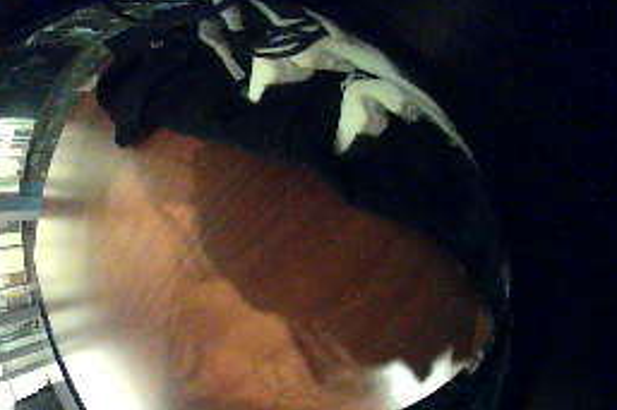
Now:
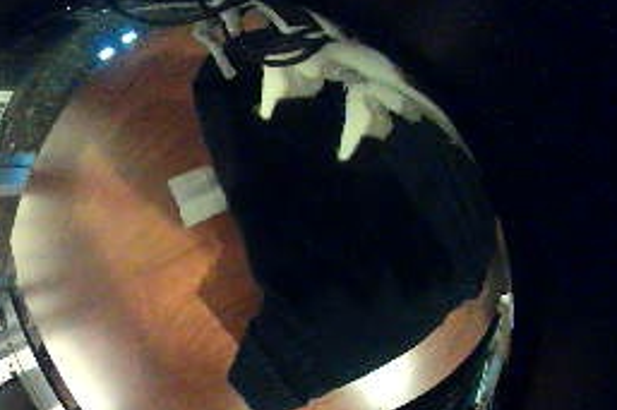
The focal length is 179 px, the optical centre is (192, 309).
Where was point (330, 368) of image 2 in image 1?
moved
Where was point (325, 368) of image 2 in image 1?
moved
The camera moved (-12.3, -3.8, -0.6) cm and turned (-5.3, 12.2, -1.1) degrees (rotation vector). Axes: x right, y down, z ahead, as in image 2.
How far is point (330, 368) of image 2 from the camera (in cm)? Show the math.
Same point in image 1: it moved, so can't triangulate
Depth by eye ~ 7.0 cm
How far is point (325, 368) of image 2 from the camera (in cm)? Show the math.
Same point in image 1: it moved, so can't triangulate
Depth by eye ~ 7.1 cm
